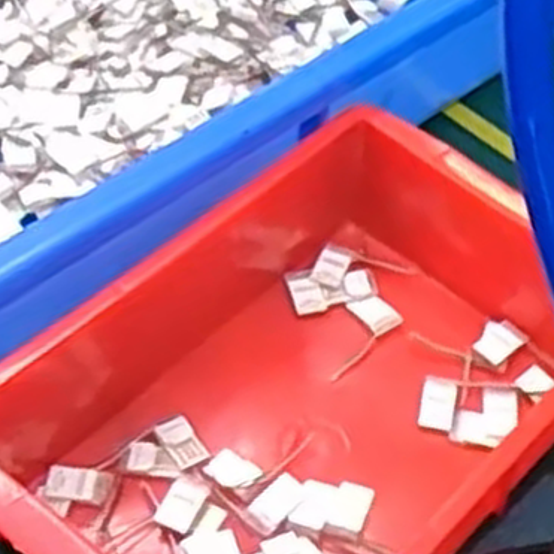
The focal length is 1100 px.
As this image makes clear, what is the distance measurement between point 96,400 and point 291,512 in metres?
0.08

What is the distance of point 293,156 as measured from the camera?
38.5cm

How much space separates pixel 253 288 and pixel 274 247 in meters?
0.02

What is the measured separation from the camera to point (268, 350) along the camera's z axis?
40.1 cm

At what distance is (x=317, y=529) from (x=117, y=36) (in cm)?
24.5

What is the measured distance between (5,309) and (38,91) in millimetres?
160

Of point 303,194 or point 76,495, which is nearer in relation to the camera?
point 76,495

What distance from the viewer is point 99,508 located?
1.179 ft

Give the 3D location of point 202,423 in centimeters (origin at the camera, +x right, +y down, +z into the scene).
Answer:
(-2.6, 5.0, 38.0)

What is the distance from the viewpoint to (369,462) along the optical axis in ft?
1.22

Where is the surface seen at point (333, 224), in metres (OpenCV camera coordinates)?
(0.022, -0.020, 0.431)

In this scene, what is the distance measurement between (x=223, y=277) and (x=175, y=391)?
47 mm

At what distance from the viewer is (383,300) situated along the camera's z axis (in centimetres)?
41.2

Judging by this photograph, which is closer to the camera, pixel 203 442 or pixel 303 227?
pixel 203 442

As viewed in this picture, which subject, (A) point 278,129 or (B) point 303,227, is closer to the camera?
(A) point 278,129

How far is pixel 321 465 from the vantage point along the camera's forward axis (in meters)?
0.37

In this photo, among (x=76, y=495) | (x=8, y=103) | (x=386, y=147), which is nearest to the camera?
(x=76, y=495)

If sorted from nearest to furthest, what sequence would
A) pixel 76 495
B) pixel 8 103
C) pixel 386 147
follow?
1. pixel 76 495
2. pixel 386 147
3. pixel 8 103

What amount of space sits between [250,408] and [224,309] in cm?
4.3

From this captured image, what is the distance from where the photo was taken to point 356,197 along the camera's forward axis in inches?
16.79

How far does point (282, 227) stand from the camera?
417mm

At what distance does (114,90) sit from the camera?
470 mm

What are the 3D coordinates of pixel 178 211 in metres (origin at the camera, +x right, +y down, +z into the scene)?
(-0.032, -0.021, 0.364)
